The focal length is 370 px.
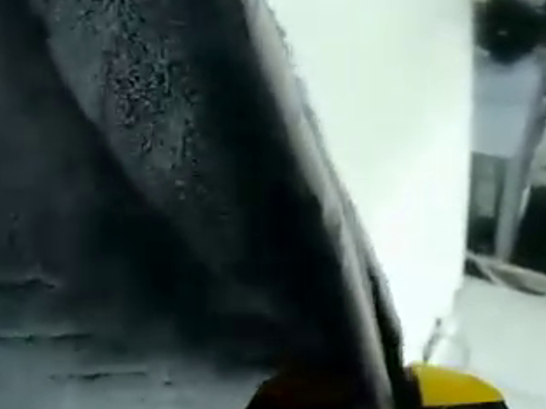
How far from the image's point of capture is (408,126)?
275 mm

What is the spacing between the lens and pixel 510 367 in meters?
1.872

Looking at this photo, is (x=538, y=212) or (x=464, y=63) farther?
(x=538, y=212)

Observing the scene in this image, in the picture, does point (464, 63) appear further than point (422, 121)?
Yes

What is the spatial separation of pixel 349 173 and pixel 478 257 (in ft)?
8.202

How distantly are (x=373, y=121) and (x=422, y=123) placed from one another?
96 mm

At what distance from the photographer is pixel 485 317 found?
83.86 inches

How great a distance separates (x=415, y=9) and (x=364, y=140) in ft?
0.366

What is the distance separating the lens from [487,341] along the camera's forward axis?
2.036 meters

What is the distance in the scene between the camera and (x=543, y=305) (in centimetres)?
198.0

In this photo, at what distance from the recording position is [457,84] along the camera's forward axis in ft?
1.149

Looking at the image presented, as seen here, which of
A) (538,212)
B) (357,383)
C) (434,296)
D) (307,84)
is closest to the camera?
(357,383)

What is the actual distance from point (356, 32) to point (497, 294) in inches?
101.98

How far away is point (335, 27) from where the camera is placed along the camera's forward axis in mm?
170

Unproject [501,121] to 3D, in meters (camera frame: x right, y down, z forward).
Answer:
(1.248, -0.471, 1.743)

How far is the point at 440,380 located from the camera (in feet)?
0.288

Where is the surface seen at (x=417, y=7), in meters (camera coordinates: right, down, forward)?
(0.099, -0.147, 0.231)
